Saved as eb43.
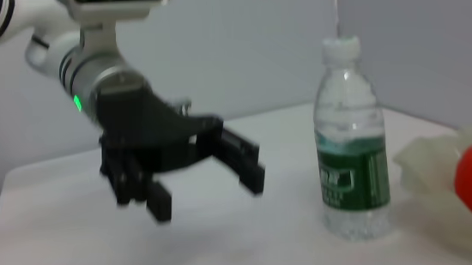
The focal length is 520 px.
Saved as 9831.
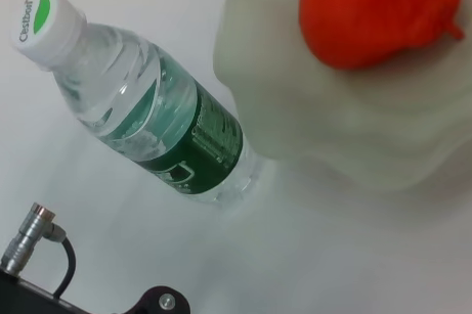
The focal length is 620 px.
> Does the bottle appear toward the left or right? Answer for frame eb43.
right
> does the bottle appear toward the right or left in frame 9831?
left
